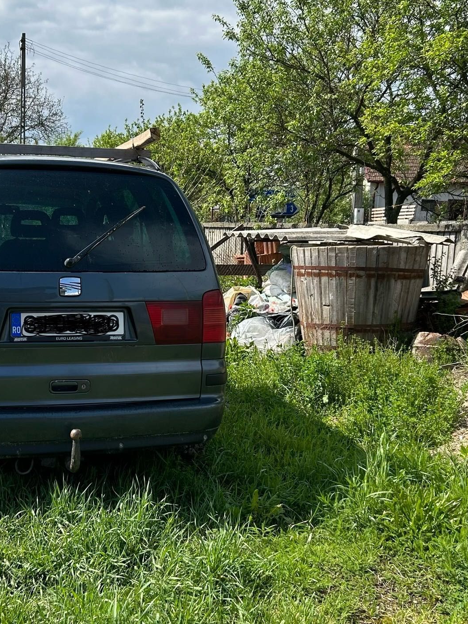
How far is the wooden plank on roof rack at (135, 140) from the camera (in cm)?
478.5
